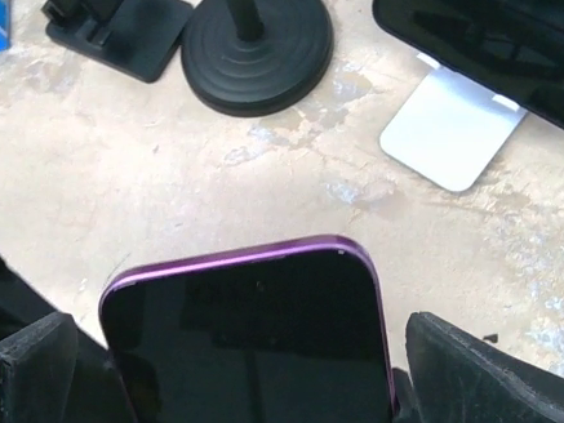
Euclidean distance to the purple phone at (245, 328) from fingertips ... 1.2 cm
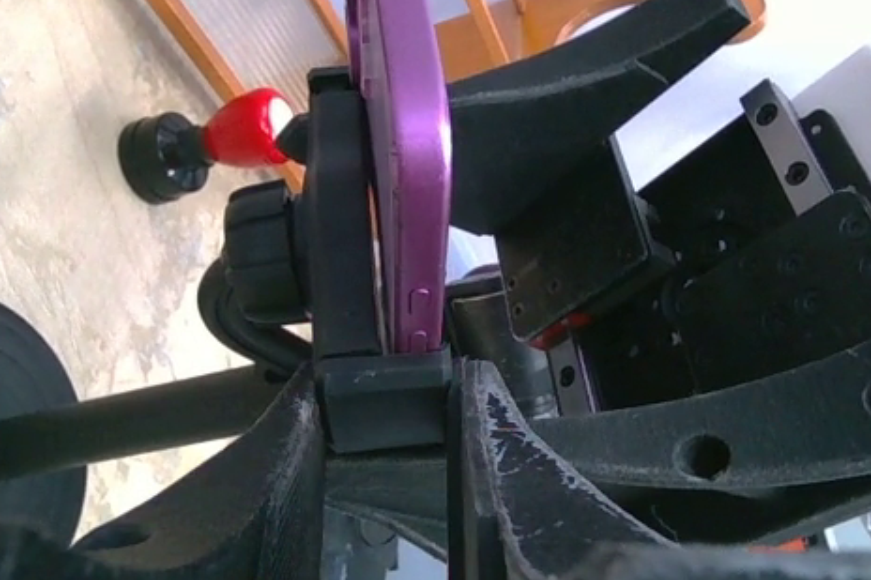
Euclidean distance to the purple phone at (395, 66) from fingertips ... 6.6 cm
